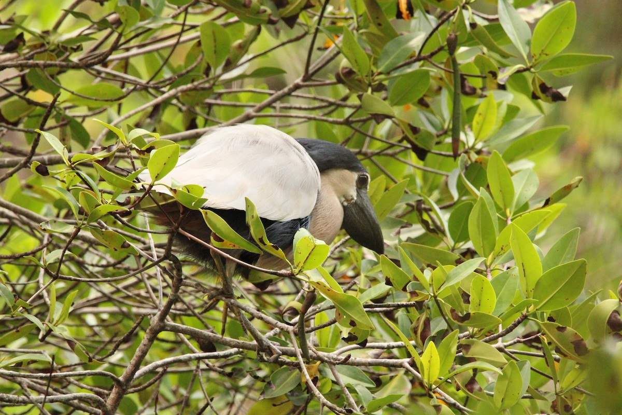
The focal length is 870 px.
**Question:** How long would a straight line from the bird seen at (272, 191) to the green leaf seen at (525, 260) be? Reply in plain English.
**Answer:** Straight line: 13.4 inches.

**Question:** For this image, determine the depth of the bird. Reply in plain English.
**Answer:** It's about 43.0 inches away.

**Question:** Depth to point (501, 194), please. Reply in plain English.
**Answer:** Approximately 41.9 inches.

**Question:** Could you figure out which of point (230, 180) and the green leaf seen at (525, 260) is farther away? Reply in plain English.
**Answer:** The farther one is point (230, 180).

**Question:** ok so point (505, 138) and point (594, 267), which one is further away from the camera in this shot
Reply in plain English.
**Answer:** Probably point (505, 138).

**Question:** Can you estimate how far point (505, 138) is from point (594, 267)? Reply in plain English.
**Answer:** 11.2 inches or so.

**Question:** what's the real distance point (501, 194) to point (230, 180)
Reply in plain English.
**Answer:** That's roughly 13.0 inches.

